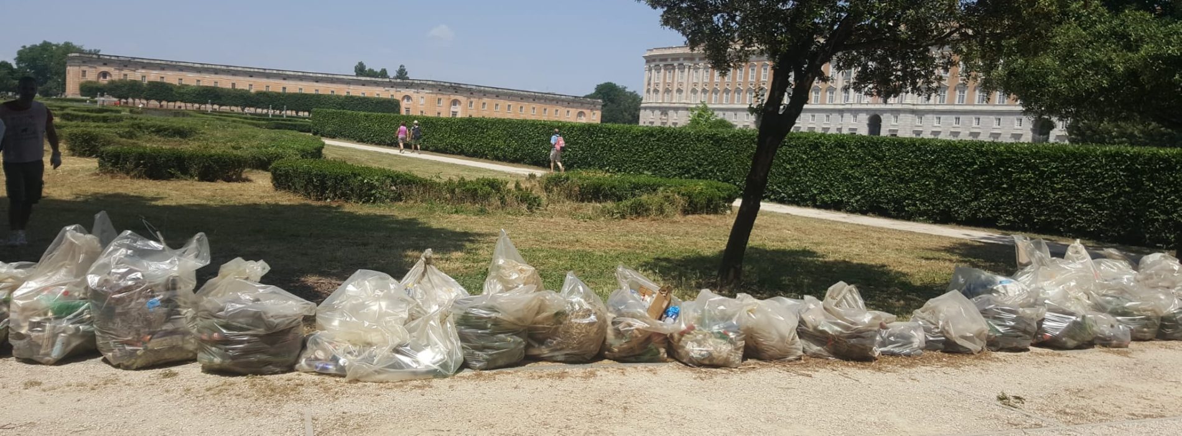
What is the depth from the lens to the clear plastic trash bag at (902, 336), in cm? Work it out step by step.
Opposite edges: (879, 340), (925, 340)
Actual size parallel to the image plane ~ 34.5 cm
Size in pixels = 925 - 879 = 46 px
Focal length ~ 850 px
Distance from the camera = focal length * actual size / size in pixels = 850 * 34.5 / 46 = 637.5 cm
